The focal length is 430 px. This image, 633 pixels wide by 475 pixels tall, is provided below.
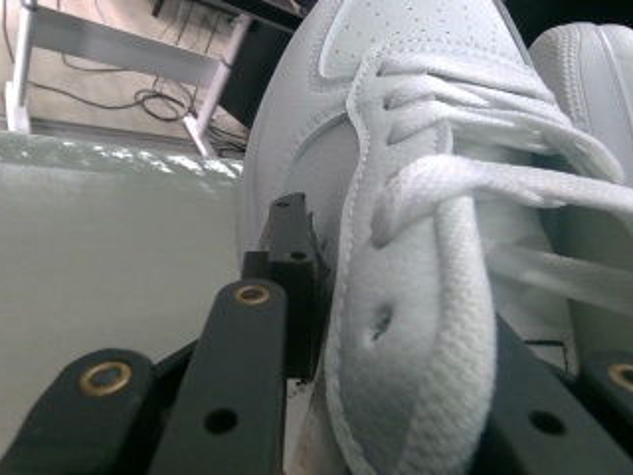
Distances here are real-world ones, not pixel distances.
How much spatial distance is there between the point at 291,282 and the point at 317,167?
1.62 inches

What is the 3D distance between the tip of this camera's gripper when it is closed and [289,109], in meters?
0.047

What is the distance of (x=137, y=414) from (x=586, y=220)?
102mm

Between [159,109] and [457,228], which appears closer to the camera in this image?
[457,228]

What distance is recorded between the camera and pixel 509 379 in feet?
0.200

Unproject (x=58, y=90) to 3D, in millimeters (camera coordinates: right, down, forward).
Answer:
(-1076, -614, 1733)

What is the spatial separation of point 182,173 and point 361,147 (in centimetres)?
25.7

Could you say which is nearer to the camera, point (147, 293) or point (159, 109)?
point (147, 293)

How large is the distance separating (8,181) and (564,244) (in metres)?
0.280

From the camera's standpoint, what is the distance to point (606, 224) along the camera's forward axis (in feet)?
0.324

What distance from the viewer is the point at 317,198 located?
0.359ft

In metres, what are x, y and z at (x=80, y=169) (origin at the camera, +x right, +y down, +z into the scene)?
(-0.156, -0.045, 0.276)

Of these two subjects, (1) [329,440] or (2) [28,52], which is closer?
(1) [329,440]

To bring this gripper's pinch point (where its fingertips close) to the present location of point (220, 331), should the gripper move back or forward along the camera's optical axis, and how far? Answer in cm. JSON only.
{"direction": "back", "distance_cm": 4.1}

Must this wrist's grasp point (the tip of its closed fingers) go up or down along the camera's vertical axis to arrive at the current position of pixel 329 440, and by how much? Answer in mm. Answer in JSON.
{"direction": "down", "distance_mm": 39}

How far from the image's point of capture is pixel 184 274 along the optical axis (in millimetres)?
262

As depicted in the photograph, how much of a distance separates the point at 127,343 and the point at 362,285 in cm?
17.5

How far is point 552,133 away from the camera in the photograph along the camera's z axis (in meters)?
0.101

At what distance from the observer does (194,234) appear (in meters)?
0.291

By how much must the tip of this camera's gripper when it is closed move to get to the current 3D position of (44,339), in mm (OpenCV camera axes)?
(-125, 51, 83)

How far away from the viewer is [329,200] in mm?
103

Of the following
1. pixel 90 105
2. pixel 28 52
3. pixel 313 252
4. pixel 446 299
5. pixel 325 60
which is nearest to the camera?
pixel 446 299

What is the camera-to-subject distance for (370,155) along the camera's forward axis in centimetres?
9.7

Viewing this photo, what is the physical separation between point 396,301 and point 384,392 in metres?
0.014

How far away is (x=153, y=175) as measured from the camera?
12.16 inches

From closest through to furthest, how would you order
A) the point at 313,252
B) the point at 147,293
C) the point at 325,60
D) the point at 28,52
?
the point at 313,252
the point at 325,60
the point at 147,293
the point at 28,52

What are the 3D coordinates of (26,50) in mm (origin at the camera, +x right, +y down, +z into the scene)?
(-963, -622, 1376)
